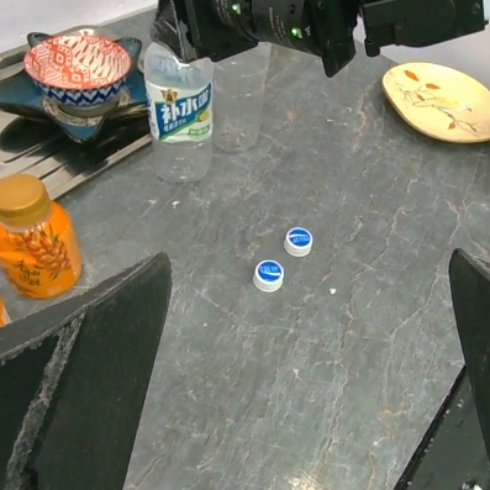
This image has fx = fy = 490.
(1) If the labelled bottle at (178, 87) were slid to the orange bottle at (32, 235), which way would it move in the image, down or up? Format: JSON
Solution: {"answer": "down"}
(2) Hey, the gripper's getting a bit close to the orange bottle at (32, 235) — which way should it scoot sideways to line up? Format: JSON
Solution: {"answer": "left"}
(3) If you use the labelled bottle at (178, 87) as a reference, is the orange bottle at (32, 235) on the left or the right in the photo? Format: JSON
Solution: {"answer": "left"}
